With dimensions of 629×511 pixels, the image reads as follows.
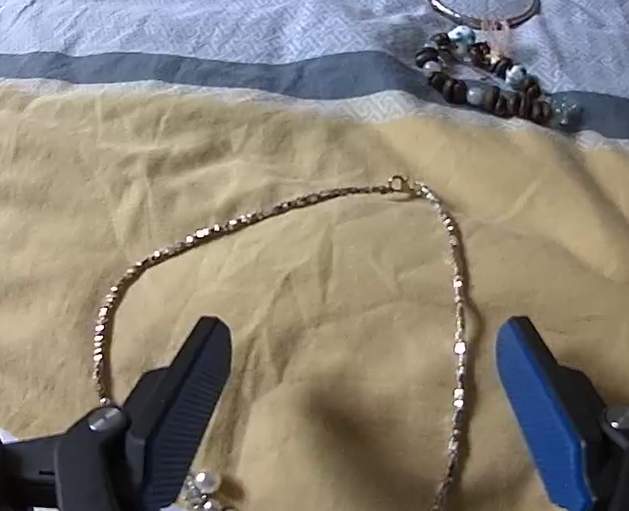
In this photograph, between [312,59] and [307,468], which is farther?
[312,59]

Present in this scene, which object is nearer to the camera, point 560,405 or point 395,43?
point 560,405

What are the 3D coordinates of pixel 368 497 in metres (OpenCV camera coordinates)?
(0.013, 0.066, 0.117)

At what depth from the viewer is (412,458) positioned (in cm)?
12.0

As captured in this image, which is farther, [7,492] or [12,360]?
[12,360]

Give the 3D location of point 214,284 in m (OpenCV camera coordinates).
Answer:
(-0.033, 0.010, 0.155)

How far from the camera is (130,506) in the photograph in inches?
2.62

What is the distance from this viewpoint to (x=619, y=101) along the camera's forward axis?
0.586ft

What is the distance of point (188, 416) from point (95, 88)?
19.3 centimetres

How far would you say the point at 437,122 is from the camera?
181 mm

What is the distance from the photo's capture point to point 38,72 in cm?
23.3

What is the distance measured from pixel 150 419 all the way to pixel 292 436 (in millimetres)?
58

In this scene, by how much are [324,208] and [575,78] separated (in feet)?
0.451

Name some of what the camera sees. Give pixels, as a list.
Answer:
- chain necklace (460, 347)

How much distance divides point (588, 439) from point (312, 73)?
18.6cm

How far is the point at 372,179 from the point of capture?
0.558ft

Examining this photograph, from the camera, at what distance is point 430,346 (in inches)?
5.31

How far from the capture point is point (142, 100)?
0.682 ft
